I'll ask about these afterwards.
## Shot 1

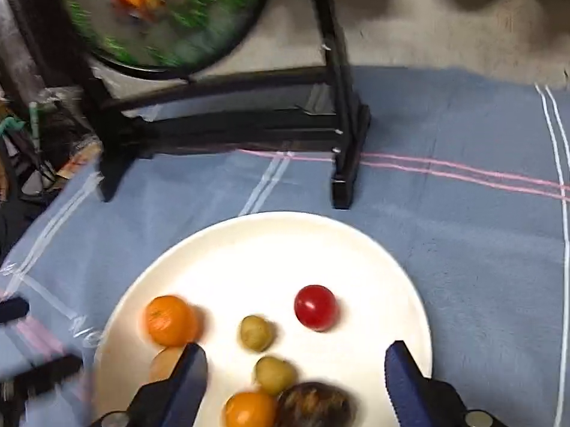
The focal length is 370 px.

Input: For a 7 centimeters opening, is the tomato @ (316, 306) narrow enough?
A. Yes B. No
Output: A
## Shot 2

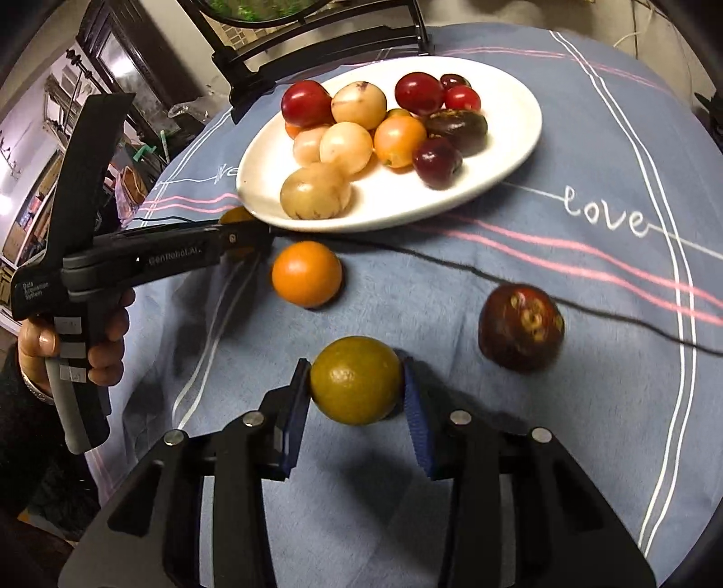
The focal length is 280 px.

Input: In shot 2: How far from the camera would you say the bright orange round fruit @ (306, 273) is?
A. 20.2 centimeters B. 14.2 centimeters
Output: B
